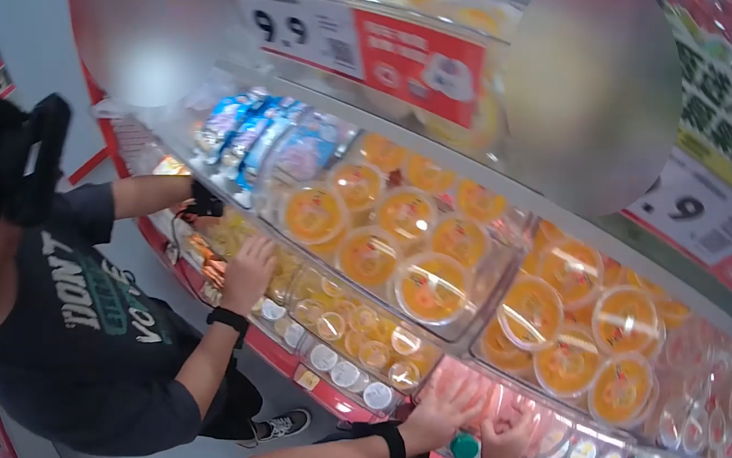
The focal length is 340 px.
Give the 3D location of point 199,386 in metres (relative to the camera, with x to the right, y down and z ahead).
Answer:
(-0.245, 0.241, 0.427)

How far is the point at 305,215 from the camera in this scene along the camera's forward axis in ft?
1.21

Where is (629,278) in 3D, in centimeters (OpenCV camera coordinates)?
(30.6, 6.6, 30.6)

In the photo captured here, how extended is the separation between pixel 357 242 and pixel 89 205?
17.44 inches

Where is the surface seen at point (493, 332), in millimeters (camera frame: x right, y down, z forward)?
(127, 105, 313)

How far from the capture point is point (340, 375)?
0.75 meters

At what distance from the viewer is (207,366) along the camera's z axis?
0.45 metres

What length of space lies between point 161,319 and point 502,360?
0.56 metres

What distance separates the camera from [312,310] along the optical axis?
1.820ft

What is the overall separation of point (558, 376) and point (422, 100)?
10.66 inches

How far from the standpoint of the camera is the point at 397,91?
183 millimetres

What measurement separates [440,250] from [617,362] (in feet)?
0.77

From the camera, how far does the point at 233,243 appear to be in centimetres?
61.1

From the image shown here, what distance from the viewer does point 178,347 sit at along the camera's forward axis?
1.726 ft

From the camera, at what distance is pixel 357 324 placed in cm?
55.4

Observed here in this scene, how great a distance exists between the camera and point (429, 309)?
0.32 m
